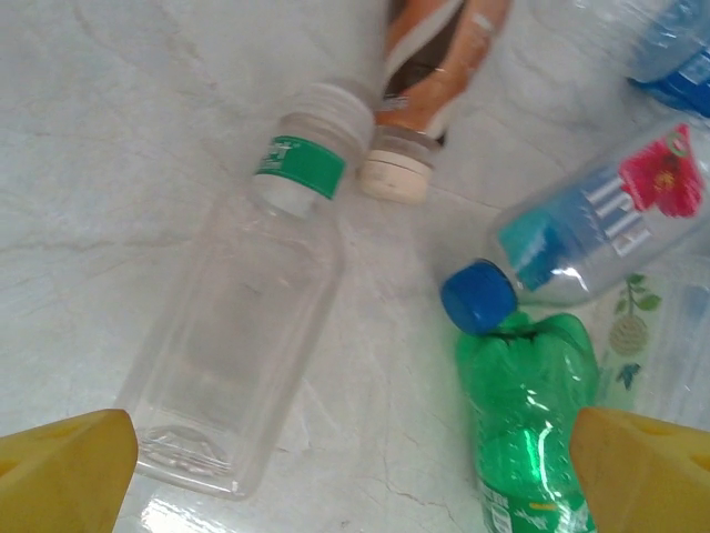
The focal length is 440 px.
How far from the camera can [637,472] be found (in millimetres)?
73

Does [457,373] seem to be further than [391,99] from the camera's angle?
Yes

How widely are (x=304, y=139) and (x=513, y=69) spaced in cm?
14.3

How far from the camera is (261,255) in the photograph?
20.9 cm

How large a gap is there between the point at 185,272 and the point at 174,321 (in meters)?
0.02

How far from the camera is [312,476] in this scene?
0.21 m

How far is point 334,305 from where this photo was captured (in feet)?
0.71

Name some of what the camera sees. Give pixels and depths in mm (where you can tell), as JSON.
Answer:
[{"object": "clear green-labelled bottle", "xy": [233, 333]}, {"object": "green bottle", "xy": [533, 411], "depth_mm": 185}]

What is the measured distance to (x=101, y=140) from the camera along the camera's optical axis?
0.636 ft

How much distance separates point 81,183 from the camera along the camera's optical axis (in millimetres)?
192

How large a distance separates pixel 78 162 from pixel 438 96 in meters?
0.16

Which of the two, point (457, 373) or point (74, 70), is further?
point (457, 373)

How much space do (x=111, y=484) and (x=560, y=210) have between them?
19.0cm

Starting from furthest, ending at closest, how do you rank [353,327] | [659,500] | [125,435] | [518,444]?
[353,327], [518,444], [125,435], [659,500]

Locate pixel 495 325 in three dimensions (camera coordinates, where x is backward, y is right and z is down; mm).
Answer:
(-192, 65, 26)

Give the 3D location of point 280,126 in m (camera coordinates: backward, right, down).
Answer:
(-0.191, -0.030, -0.062)

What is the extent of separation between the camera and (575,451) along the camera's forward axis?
0.09 meters

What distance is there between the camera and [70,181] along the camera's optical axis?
0.625 feet
